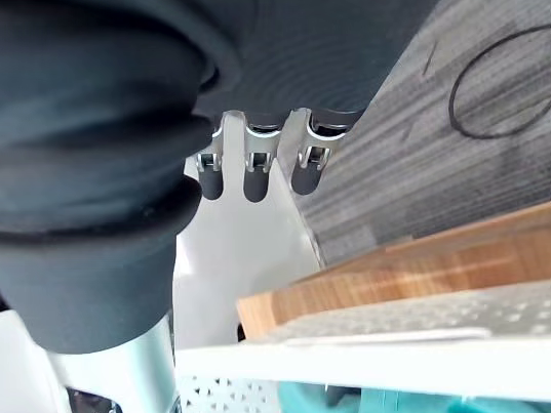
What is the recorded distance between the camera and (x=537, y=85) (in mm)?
503

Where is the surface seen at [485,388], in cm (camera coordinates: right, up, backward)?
(6.6, -5.8, -10.2)

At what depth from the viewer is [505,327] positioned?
121 millimetres

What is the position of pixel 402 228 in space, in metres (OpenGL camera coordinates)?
(0.264, -0.047, -0.676)

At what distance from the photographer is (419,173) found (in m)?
0.64

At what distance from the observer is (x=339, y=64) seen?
0.07 meters

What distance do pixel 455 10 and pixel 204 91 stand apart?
2.160 feet

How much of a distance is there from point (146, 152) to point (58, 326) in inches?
1.65

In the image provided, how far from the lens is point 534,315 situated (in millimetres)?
131

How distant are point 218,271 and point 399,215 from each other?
0.40 meters

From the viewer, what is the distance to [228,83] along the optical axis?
0.06 metres

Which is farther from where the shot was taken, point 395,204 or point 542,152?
point 395,204

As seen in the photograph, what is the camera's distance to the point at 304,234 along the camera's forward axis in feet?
2.50

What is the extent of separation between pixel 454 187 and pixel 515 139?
0.11 m

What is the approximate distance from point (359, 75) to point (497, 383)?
101 mm

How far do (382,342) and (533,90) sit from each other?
0.55 m

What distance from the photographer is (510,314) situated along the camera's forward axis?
13.9 centimetres

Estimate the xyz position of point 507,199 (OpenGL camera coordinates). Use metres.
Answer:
(0.379, 0.011, -0.547)

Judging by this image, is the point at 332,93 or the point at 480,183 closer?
the point at 332,93

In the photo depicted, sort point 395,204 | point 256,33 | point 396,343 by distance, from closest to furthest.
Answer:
point 256,33 → point 396,343 → point 395,204

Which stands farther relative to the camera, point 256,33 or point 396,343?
point 396,343

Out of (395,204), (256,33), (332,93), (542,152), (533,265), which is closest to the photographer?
(256,33)

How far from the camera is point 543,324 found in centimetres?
11.7
